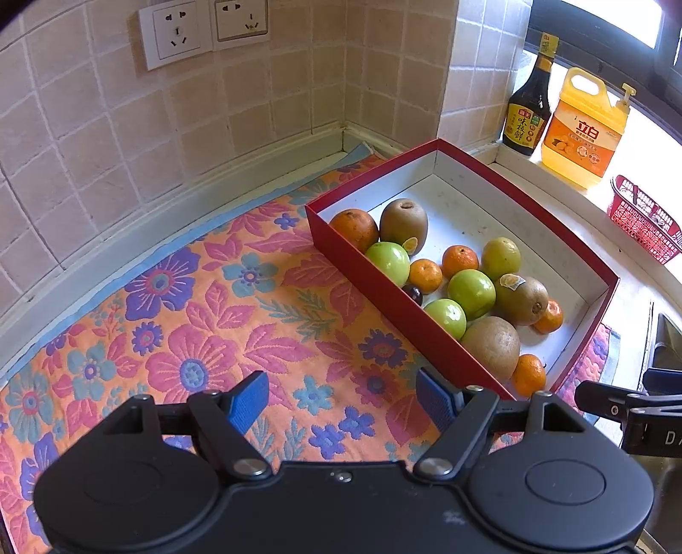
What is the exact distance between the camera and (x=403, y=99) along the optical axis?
409 millimetres

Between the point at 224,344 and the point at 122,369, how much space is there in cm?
12.5

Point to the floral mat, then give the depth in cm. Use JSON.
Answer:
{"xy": [191, 324], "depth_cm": 31.6}

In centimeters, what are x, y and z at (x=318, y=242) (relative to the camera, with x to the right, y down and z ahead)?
(-2.9, -6.5, 36.6)

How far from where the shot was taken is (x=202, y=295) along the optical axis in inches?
13.35

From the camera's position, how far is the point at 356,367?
0.968 ft

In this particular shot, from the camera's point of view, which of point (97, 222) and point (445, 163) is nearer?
point (97, 222)

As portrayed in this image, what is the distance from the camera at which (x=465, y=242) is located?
1.234 ft

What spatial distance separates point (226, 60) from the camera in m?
0.309

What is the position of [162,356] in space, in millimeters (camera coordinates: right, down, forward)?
(-190, 61, 292)

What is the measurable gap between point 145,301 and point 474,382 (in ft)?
1.196

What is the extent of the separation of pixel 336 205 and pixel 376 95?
0.241m

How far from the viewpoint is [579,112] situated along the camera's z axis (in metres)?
0.382

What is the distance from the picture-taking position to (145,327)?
0.310m

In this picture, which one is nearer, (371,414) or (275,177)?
(371,414)

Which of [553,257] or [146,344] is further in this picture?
[553,257]

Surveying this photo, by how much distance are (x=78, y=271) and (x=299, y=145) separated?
396 mm

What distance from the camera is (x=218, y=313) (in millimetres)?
326
